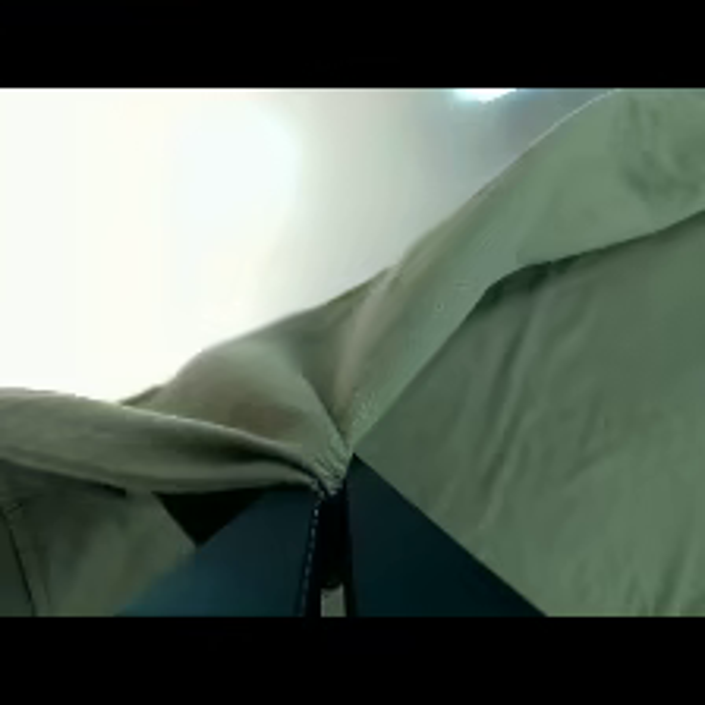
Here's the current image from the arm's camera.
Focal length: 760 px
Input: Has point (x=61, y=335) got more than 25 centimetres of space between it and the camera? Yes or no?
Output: Yes
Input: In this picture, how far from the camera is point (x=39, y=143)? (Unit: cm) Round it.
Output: 34 centimetres
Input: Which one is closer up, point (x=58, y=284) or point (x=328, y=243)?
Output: Point (x=58, y=284)
